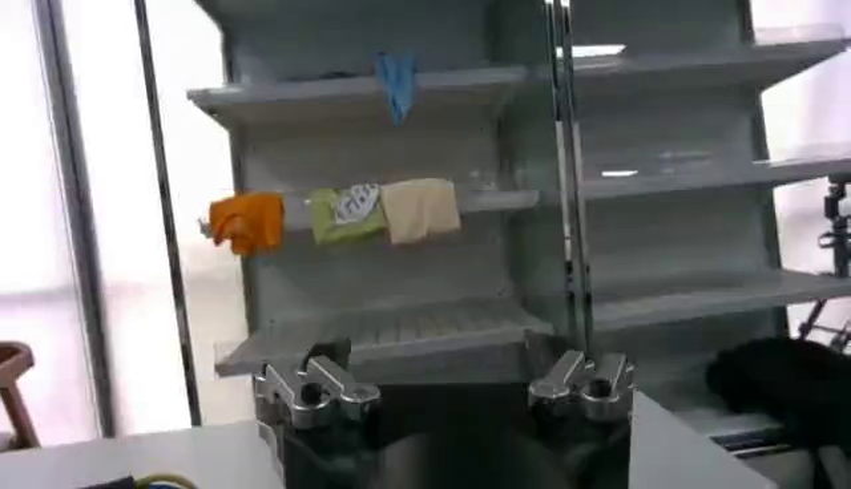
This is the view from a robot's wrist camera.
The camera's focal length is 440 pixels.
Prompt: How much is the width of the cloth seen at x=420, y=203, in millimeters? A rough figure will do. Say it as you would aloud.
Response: one hundred eighty-nine millimetres

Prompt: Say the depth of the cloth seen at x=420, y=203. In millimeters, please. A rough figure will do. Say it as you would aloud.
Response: one thousand one hundred fifty-nine millimetres

